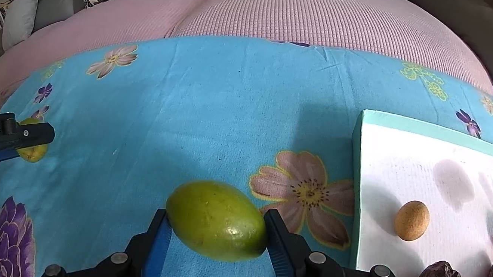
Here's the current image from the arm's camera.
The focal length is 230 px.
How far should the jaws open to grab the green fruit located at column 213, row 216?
0.035 metres.
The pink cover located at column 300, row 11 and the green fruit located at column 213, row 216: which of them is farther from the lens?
The pink cover.
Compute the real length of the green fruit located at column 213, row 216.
0.052 metres.
